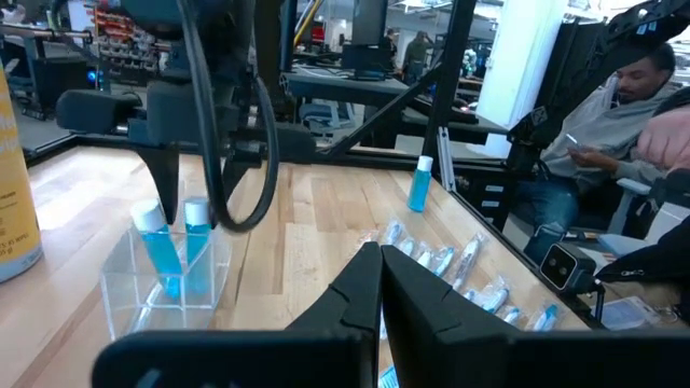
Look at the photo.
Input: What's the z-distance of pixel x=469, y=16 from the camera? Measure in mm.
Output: Roughly 669 mm
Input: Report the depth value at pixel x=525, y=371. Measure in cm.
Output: Roughly 3.6 cm
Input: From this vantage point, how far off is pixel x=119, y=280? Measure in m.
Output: Roughly 0.265 m
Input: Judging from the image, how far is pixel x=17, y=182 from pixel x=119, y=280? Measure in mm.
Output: Roughly 151 mm
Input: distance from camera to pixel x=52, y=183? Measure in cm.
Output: Roughly 50.8 cm
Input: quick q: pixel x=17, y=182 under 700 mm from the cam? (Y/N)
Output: Y
